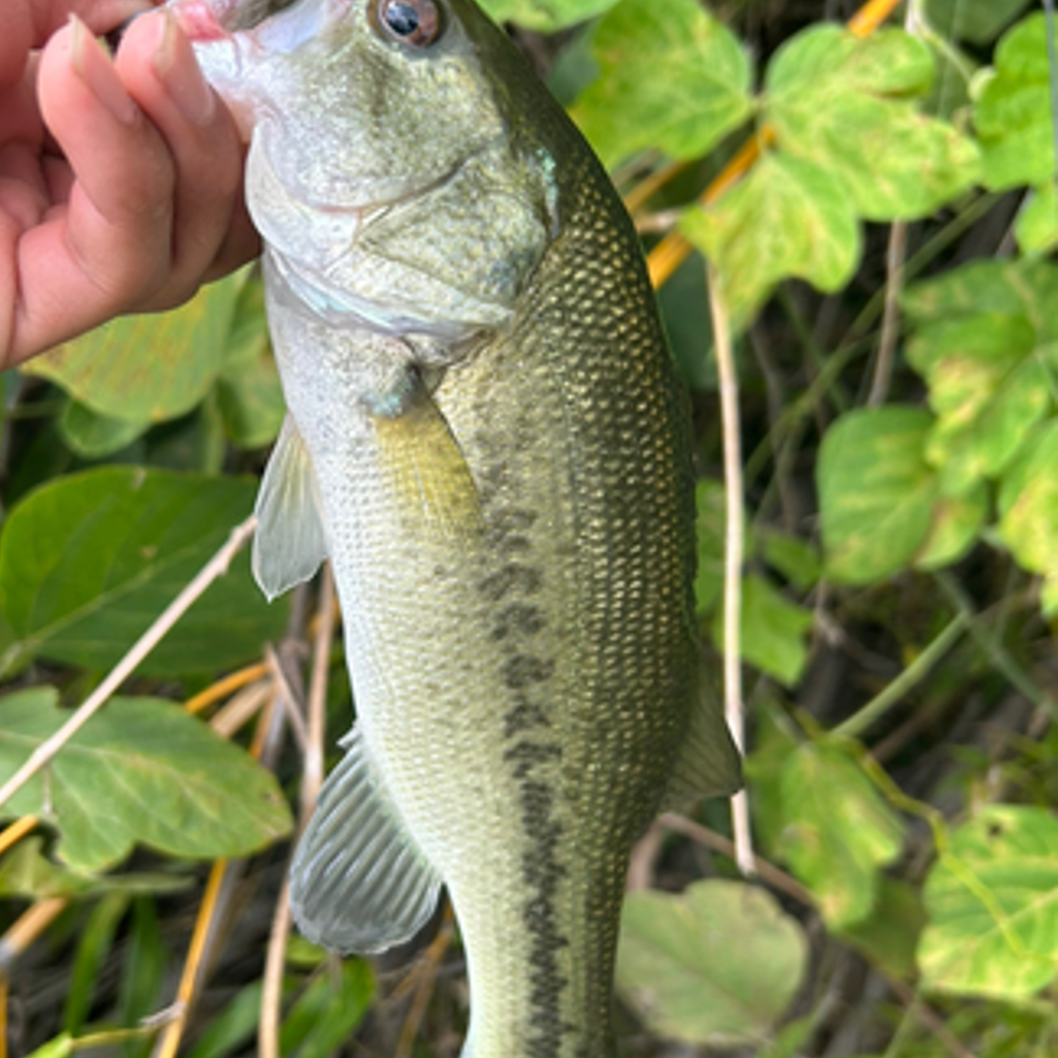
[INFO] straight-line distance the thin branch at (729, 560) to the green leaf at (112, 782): 170 mm
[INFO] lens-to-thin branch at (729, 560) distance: 473 mm
